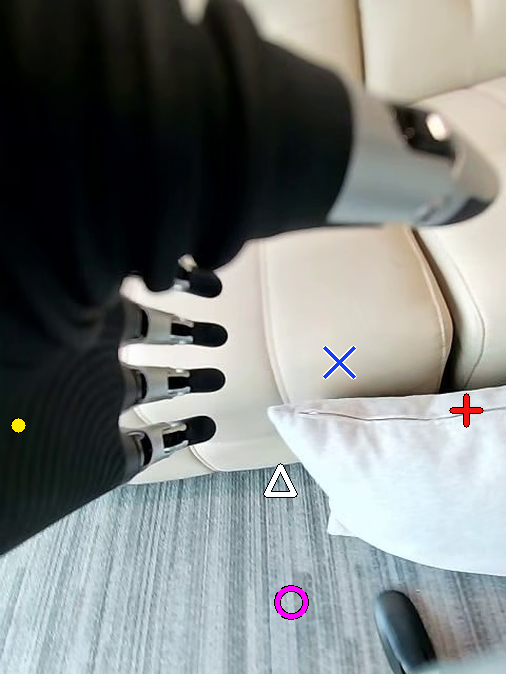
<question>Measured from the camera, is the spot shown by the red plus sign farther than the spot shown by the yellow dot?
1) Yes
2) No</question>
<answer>1</answer>
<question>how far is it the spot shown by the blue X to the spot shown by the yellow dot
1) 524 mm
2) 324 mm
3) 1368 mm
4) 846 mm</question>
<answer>2</answer>
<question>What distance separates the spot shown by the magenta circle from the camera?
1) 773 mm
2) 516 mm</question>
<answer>2</answer>
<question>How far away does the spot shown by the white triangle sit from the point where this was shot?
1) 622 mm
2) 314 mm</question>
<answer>1</answer>
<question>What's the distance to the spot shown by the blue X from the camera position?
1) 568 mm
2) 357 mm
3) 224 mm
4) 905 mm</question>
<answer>2</answer>
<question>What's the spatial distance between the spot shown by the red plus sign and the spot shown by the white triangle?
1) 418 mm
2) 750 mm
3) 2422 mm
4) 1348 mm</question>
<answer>1</answer>
